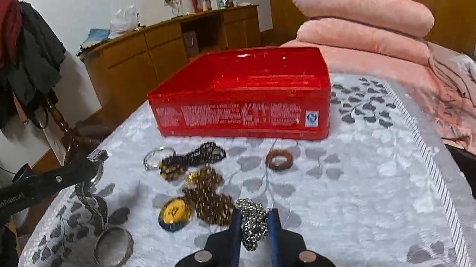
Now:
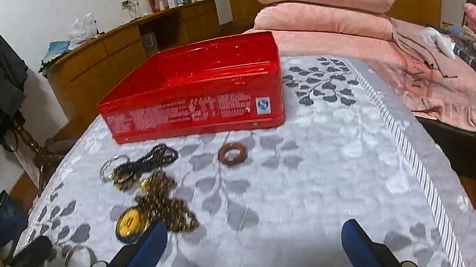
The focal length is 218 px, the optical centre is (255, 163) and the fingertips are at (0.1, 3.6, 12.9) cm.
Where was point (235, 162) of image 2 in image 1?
[281, 168]
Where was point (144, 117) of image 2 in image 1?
[195, 114]
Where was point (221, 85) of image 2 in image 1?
[275, 95]
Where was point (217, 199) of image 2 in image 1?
[263, 200]
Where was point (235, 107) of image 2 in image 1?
[286, 117]
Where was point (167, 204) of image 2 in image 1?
[214, 199]
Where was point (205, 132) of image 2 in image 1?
[252, 136]
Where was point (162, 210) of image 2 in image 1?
[211, 203]
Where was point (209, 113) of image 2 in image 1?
[260, 119]
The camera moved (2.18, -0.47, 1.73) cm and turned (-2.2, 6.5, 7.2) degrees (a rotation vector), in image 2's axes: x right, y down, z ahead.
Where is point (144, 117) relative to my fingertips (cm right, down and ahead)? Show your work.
Same point in image 1: (195, 114)
Lens distortion: too large to triangulate
Depth ≈ 23.9 cm
Right of the camera ≈ -13.7 cm
Down from the camera ≈ -5.7 cm
Offset = (right, down, depth) − fingertips = (-13.7, -5.7, 23.9) − (0.1, 3.6, 12.9) = (-13.8, -9.3, 11.0) cm
Between the fingers? no
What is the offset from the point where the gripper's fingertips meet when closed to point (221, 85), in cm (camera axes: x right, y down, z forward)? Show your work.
Same point in image 1: (275, 95)
Lens distortion: too large to triangulate
Depth ≈ 21.2 cm
Right of the camera ≈ -3.5 cm
Down from the camera ≈ -8.0 cm
Offset = (right, down, depth) − fingertips = (-3.5, -8.0, 21.2) − (0.1, 3.6, 12.9) = (-3.6, -11.6, 8.3) cm
Between the fingers? no
